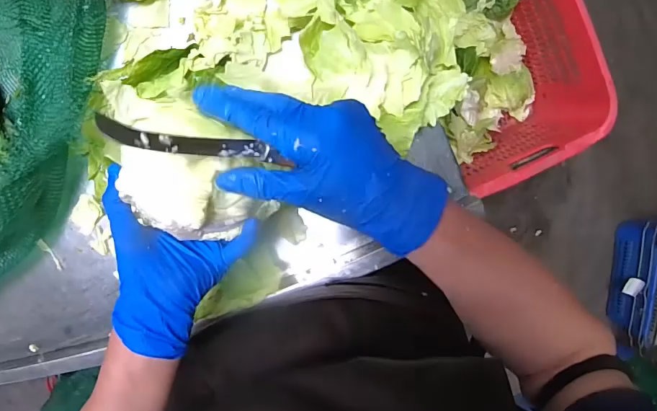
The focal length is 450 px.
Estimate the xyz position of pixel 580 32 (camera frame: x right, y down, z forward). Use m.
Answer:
(0.529, -0.321, 0.752)

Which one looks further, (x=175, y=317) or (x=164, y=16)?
(x=164, y=16)

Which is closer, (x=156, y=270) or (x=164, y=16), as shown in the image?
(x=156, y=270)

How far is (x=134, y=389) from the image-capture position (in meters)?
0.310

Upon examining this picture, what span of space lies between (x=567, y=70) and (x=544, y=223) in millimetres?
821

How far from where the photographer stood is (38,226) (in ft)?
1.504

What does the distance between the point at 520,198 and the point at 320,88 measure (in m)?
1.305

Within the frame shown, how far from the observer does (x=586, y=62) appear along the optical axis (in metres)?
0.776

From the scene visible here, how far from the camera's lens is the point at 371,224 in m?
0.297

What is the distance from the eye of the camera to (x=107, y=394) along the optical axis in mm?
311

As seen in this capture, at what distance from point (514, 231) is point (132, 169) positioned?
56.73 inches

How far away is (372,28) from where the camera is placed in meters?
0.443

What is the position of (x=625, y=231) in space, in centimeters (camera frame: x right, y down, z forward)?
(124.4, 16.8, 155.8)

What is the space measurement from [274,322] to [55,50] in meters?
0.359

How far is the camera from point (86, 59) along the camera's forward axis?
0.420 meters

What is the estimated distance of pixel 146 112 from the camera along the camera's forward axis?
30.8 centimetres

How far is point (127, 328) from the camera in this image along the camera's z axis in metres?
0.314

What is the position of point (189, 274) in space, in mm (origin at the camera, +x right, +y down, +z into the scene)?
(-109, 57, 344)

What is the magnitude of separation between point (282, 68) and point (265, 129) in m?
0.227

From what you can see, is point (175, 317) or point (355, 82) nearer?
point (175, 317)

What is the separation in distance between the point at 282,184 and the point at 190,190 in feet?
0.211
